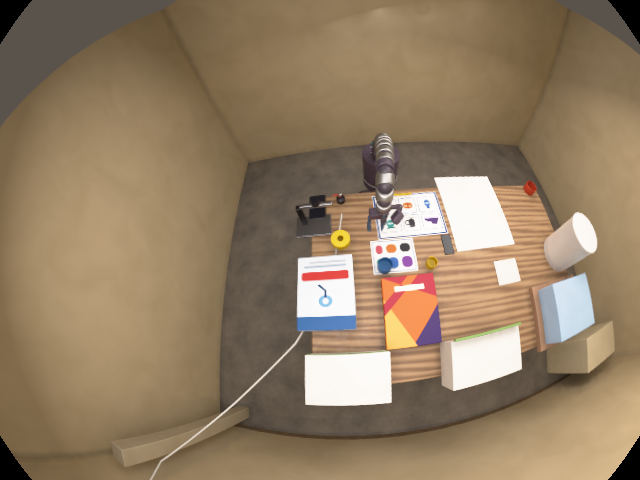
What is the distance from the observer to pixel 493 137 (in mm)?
2518

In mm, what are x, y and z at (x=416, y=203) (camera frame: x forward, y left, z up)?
(1578, -725, 274)

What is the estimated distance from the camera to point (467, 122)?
7.831 ft

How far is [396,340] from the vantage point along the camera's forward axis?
3.814 feet

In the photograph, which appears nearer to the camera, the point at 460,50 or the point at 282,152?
the point at 460,50

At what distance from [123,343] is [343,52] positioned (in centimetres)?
311.7

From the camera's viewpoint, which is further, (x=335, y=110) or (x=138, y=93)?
(x=335, y=110)

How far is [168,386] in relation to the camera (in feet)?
4.071

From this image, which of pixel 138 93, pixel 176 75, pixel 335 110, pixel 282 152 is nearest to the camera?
pixel 138 93

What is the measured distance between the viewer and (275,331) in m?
2.077

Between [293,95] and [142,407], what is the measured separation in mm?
3285

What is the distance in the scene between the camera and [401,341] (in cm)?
115.4

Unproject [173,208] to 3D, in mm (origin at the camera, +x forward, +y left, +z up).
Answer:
(1660, 1267, 272)

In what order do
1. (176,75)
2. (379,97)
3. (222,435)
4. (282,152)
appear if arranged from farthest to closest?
(282,152)
(379,97)
(176,75)
(222,435)

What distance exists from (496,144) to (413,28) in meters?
2.314

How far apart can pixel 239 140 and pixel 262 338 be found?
2545 millimetres

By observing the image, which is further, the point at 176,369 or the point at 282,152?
the point at 282,152

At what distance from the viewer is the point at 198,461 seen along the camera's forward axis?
0.821 meters

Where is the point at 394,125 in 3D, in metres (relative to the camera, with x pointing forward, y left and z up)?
(2.614, -0.985, 1.513)

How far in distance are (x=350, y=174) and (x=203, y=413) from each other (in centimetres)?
315.9

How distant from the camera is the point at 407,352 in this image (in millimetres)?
1164

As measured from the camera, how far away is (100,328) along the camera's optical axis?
2.704ft

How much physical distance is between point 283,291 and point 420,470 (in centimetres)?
199.9
